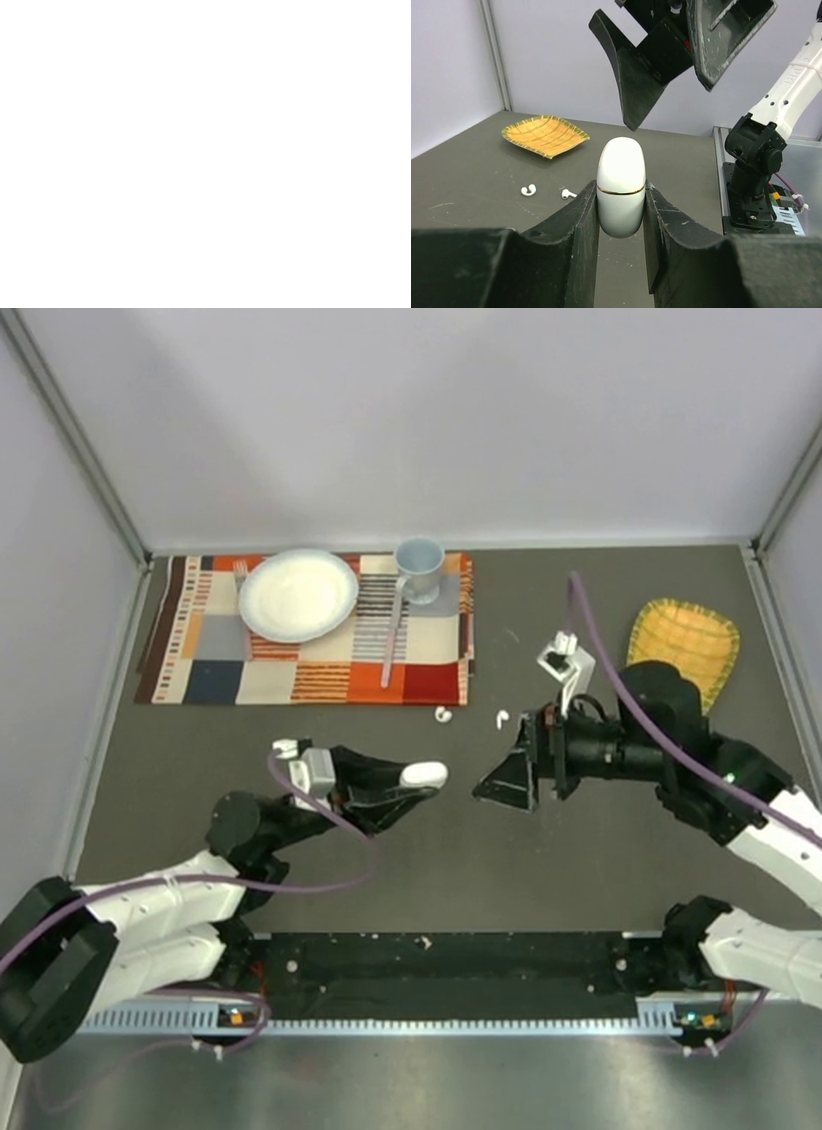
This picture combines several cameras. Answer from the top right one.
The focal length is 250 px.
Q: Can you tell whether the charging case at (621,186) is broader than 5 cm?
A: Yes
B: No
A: B
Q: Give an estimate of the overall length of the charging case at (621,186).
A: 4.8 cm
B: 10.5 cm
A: A
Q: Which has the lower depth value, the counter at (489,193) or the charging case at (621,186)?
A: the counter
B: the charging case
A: B
